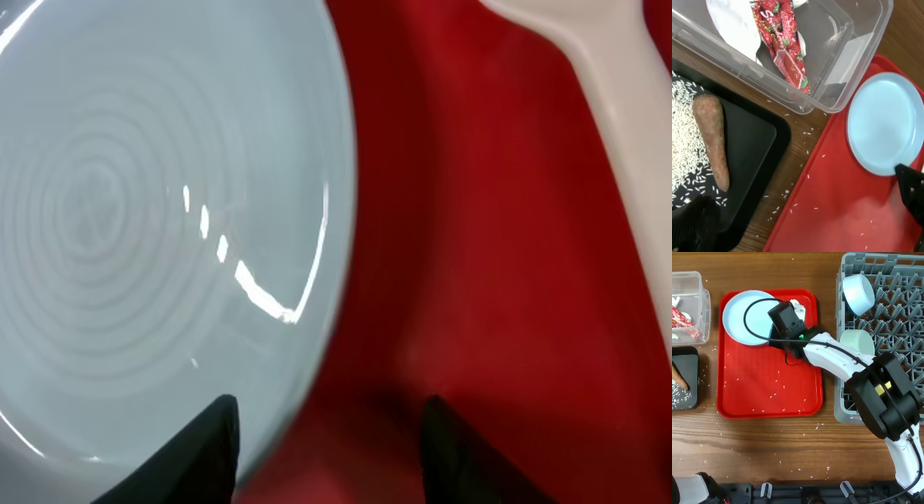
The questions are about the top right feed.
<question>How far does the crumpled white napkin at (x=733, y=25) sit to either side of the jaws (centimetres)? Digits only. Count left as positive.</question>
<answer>+12.1</answer>
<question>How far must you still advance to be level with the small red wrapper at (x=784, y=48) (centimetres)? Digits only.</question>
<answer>25.7</answer>
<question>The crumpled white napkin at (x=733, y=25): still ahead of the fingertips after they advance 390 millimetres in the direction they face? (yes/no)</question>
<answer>no</answer>
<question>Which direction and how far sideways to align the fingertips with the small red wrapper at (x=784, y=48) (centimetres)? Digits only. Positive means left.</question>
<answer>+5.9</answer>
